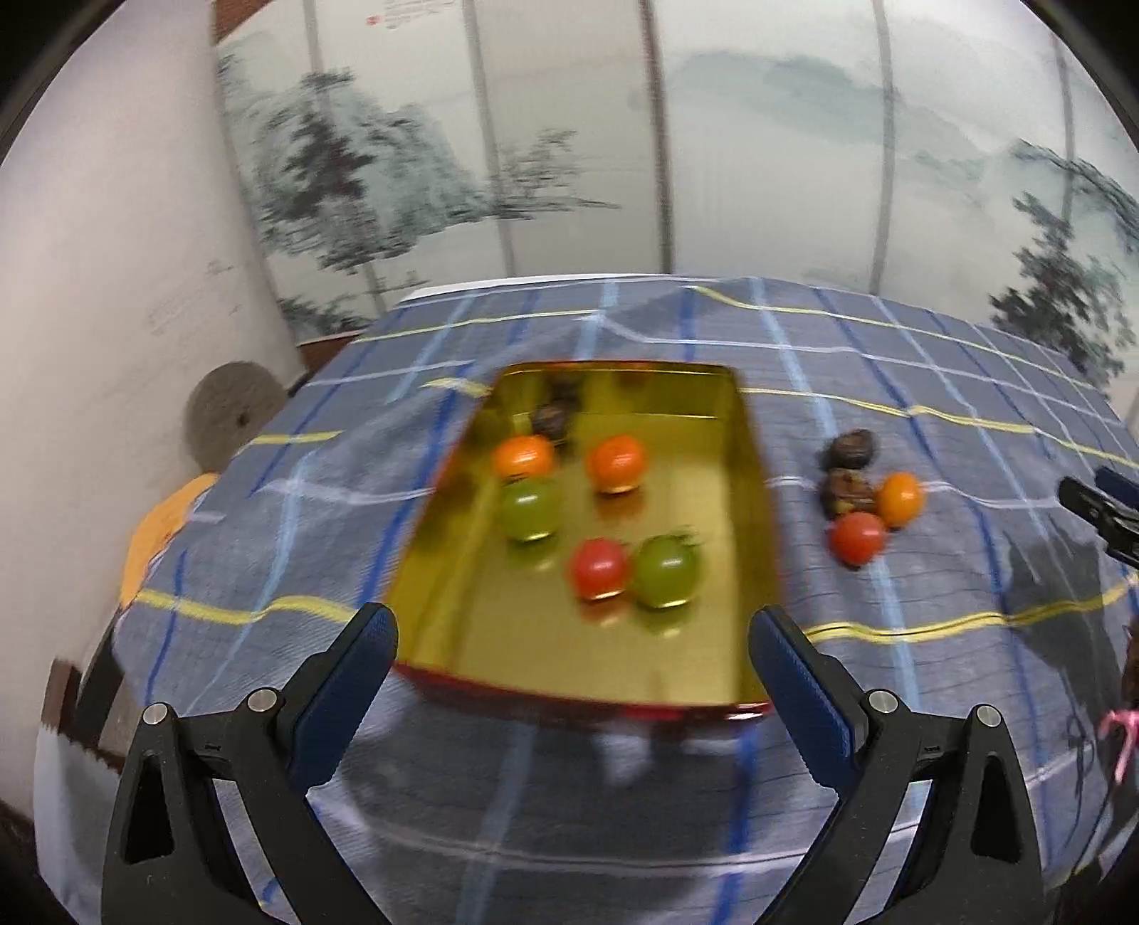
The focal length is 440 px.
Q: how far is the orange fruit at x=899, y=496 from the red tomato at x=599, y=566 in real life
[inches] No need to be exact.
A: approx. 8 inches
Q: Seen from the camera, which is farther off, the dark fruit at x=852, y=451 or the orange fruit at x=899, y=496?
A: the dark fruit
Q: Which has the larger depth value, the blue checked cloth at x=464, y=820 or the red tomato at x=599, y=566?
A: the red tomato
